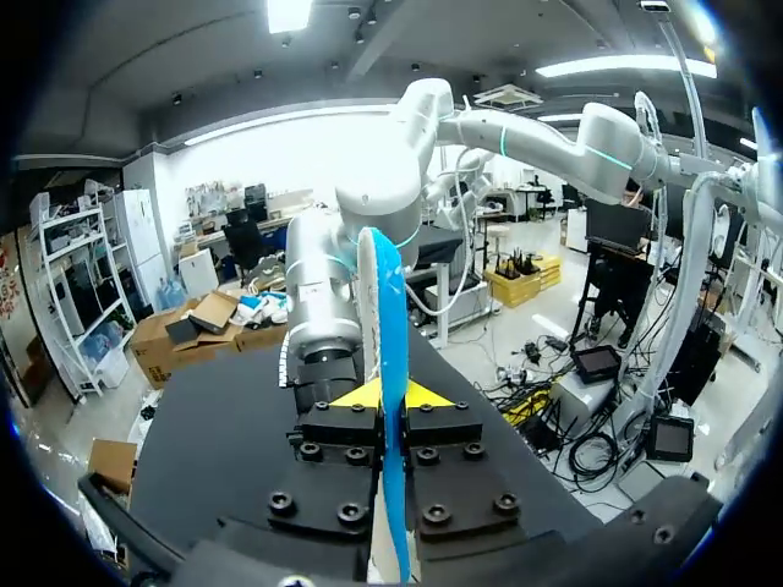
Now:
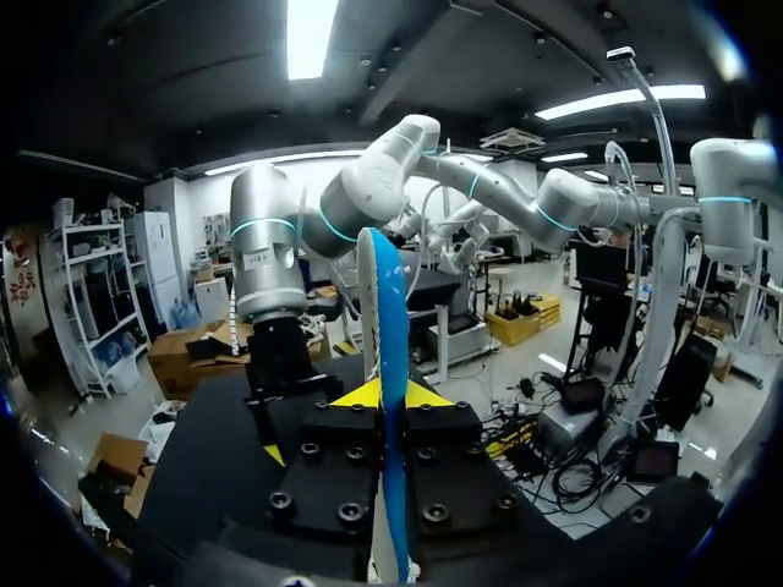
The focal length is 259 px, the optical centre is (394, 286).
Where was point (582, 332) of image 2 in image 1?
[590, 295]
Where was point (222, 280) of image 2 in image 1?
[206, 252]
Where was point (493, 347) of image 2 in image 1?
[494, 309]
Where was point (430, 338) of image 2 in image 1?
[428, 299]
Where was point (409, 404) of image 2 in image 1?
on the gripper
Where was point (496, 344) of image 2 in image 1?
[497, 305]
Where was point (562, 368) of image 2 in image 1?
[566, 332]
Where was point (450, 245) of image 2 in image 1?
[448, 199]
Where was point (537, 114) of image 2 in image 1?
[537, 71]
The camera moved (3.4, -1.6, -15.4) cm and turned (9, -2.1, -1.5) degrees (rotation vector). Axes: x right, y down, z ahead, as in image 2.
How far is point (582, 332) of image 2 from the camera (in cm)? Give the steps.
Match in image 1: (590, 295)
Lens distortion: too large to triangulate
Depth by eye ≈ 208.8 cm
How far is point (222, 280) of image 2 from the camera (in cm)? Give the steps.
Match in image 1: (206, 252)
Lens distortion: too large to triangulate
Depth by eye ≈ 328.1 cm
